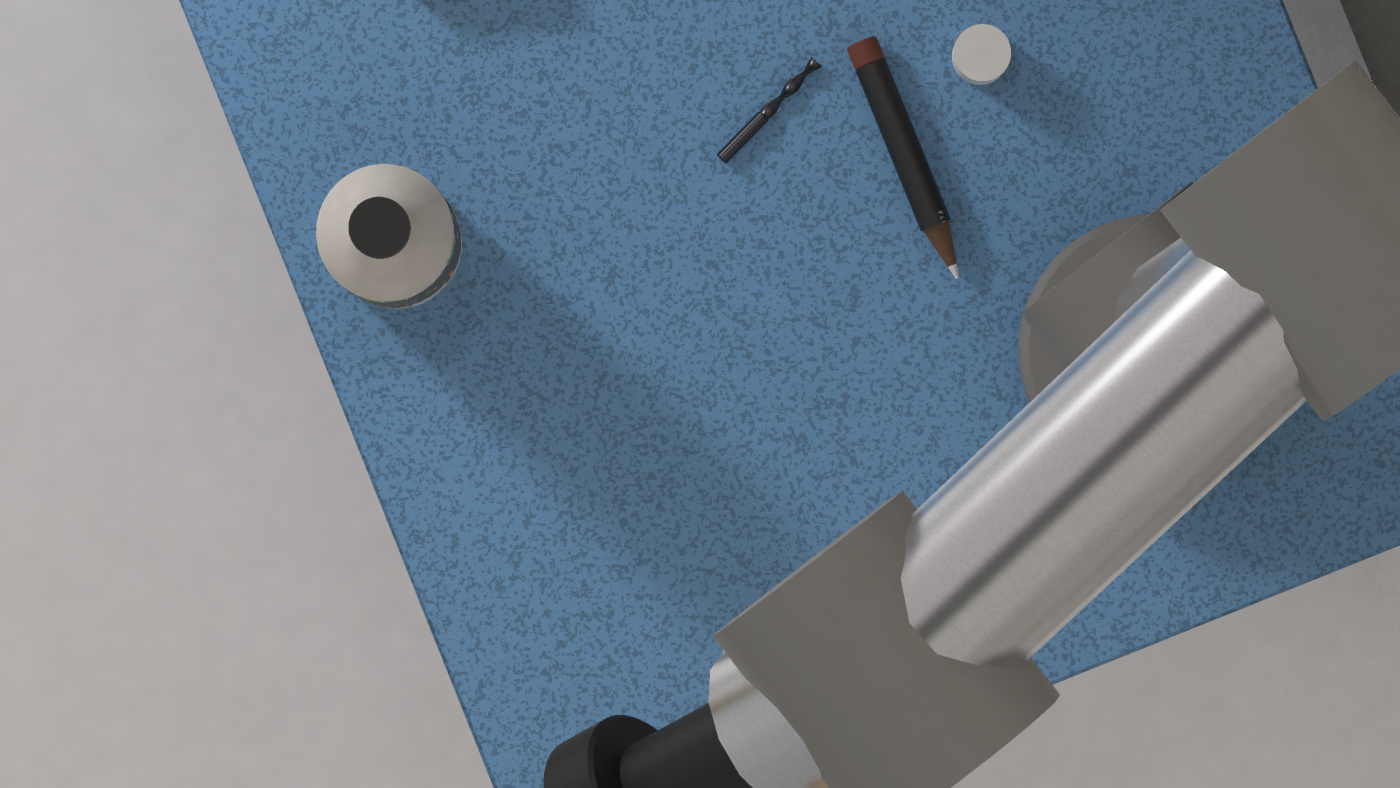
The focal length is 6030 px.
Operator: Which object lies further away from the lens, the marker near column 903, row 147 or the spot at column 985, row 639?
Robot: marker near column 903, row 147
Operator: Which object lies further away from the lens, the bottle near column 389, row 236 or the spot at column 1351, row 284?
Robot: bottle near column 389, row 236
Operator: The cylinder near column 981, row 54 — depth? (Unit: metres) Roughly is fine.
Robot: 3.1
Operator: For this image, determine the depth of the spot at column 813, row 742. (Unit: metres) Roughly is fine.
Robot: 2.6
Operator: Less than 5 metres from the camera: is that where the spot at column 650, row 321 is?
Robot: yes
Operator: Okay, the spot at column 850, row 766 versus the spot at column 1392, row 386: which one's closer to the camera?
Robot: spot at column 850, row 766
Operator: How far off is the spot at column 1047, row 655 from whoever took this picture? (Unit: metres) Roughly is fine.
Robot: 3.1
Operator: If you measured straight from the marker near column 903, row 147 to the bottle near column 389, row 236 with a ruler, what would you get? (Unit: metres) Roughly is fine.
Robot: 0.3
